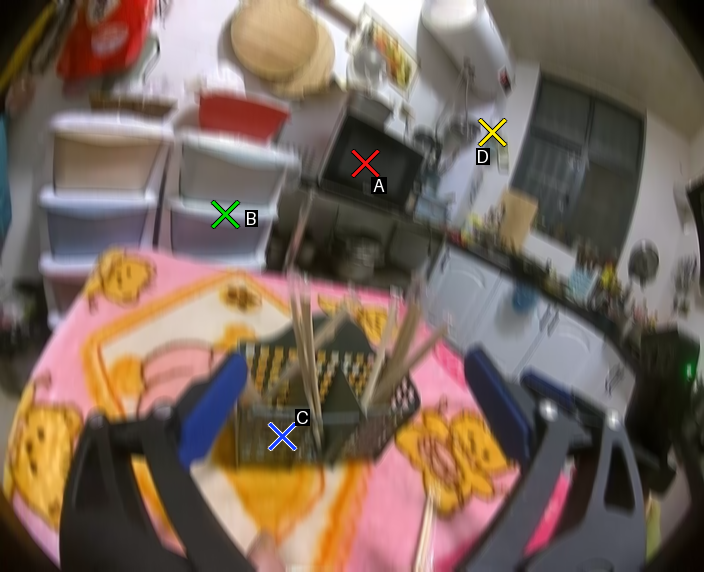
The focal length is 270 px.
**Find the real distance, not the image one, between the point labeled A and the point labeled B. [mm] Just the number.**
494

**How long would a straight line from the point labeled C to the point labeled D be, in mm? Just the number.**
2376

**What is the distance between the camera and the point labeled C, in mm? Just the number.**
211

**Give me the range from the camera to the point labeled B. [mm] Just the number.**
629

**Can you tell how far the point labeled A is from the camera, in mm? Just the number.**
859

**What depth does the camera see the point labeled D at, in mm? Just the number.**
1752

